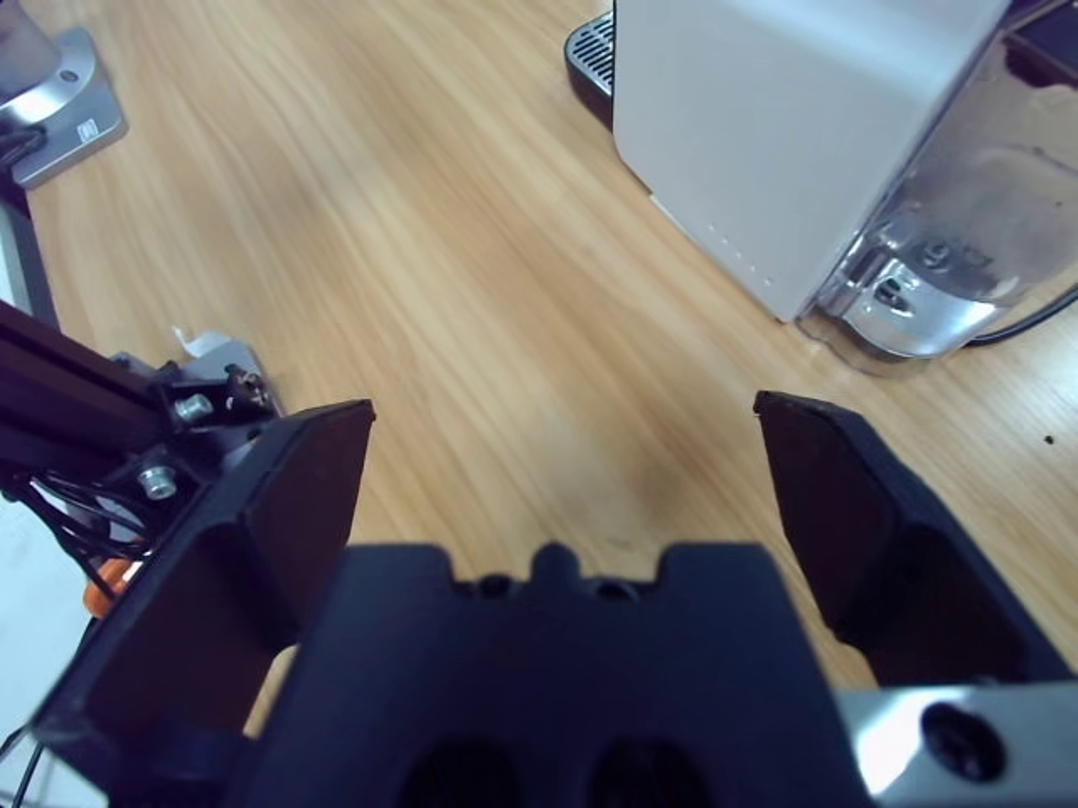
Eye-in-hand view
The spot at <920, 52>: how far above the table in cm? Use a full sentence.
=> The spot at <920, 52> is 15.2 centimeters above the table.
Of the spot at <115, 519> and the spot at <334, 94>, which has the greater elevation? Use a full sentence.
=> Of the spot at <115, 519> and the spot at <334, 94>, the spot at <115, 519> is higher.
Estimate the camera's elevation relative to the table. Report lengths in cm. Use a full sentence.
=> The camera is 26.7 centimeters above the table.
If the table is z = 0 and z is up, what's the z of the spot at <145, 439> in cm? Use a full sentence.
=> Relative to the table, the height of the spot at <145, 439> is 5.2 centimeters.
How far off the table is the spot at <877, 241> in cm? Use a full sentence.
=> The spot at <877, 241> is 7.2 centimeters above the table.
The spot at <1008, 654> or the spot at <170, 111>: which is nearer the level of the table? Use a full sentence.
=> The one that's lower is the spot at <170, 111>.
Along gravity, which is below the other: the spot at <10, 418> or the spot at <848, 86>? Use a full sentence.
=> The one that's lower is the spot at <10, 418>.
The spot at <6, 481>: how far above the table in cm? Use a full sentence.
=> Relative to the table, the height of the spot at <6, 481> is 8.6 centimeters.
